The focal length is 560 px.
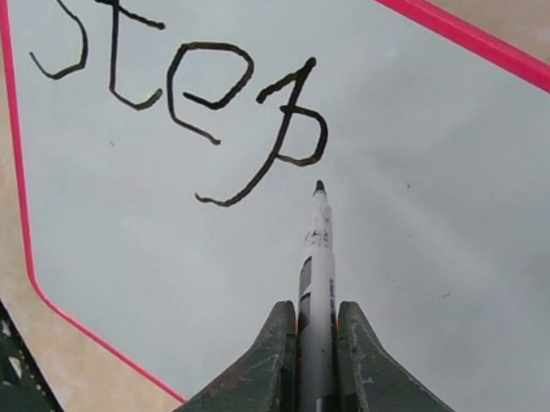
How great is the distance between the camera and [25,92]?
299 millimetres

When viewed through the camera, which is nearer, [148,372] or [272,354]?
[272,354]

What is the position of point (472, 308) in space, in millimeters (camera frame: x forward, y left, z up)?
(212, -78, -40)

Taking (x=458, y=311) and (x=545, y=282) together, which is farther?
(x=458, y=311)

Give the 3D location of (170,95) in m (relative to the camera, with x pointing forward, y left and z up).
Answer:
(0.244, 0.042, 0.046)

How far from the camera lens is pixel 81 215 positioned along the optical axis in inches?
12.84

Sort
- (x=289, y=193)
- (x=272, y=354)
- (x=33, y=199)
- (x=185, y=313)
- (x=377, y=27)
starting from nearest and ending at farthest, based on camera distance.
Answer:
(x=272, y=354) < (x=377, y=27) < (x=289, y=193) < (x=185, y=313) < (x=33, y=199)

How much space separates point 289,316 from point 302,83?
0.353 ft

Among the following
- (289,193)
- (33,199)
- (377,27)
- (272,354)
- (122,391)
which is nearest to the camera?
(272,354)

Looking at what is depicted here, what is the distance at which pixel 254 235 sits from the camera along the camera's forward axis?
0.26 m

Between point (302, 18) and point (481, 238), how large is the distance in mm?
99

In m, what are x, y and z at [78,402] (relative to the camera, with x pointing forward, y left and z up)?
(0.425, 0.144, -0.146)

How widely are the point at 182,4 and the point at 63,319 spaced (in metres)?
0.30

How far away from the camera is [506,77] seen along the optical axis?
16.3 centimetres

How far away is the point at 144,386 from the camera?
0.42 meters

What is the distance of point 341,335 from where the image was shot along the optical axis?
110mm

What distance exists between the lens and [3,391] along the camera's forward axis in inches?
17.22

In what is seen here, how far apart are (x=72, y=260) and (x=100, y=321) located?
0.05 meters

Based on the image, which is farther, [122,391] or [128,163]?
[122,391]

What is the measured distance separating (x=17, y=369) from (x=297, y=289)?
0.28m

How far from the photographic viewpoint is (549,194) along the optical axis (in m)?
0.17

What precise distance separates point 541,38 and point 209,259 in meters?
0.29

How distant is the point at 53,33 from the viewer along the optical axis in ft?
0.87
